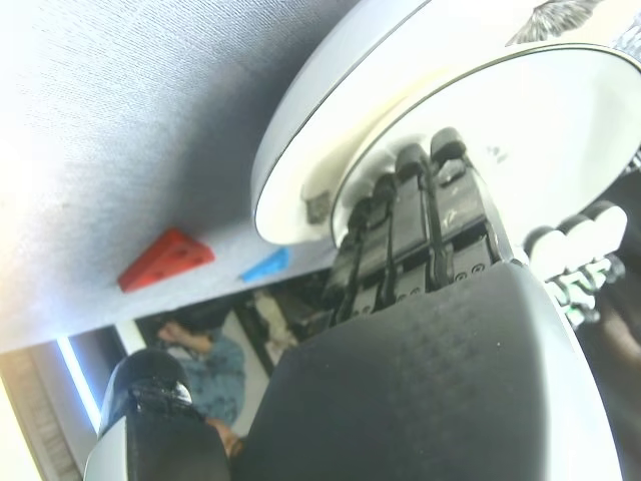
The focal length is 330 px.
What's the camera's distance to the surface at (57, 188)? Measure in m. 0.10 m
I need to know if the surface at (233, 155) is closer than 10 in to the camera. Yes
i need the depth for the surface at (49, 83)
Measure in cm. 7 cm
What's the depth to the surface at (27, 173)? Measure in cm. 9 cm
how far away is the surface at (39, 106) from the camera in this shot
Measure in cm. 7 cm
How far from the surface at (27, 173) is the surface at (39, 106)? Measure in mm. 25 mm
